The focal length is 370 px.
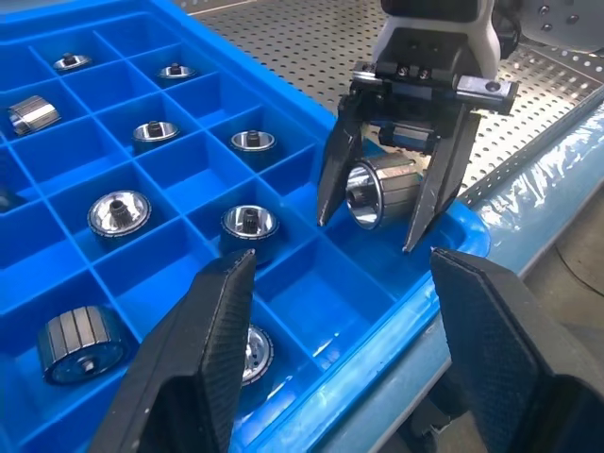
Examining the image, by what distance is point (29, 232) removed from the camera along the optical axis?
0.21 meters

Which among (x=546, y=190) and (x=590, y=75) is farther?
(x=590, y=75)

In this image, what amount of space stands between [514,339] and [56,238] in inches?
9.50

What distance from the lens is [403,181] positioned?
0.18 m

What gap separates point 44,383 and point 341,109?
0.20m

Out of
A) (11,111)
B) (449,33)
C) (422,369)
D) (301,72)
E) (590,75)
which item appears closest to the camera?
(449,33)

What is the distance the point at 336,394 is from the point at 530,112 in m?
0.40

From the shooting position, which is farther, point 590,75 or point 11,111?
point 590,75

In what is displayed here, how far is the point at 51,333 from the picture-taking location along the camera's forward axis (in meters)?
0.16

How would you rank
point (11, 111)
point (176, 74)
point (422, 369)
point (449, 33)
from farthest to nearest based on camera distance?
1. point (176, 74)
2. point (11, 111)
3. point (422, 369)
4. point (449, 33)

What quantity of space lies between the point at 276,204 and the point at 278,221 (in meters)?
0.01

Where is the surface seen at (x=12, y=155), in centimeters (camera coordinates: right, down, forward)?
(-18.0, -4.6, 22.3)

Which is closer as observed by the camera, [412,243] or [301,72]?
[412,243]

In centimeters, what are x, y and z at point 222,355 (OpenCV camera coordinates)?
(-1.6, 2.4, 7.0)

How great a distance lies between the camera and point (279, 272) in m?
0.21

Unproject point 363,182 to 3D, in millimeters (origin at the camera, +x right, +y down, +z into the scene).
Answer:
(30, -24, 189)

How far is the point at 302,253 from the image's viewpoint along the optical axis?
0.21m

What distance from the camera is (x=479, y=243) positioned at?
0.622ft

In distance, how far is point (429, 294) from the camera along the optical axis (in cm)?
17.8

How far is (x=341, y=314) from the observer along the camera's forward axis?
212 millimetres

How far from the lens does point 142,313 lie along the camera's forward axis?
0.20 metres

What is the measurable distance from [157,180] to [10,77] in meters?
0.16

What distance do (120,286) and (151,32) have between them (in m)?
0.26
